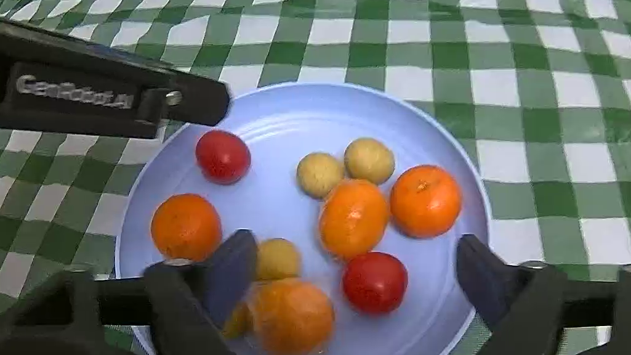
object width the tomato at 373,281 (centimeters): 3.1
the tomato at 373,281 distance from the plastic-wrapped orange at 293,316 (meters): 0.041
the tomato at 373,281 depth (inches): 8.1
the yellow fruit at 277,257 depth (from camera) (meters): 0.223
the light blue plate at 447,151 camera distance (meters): 0.256
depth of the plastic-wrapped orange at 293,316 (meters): 0.185
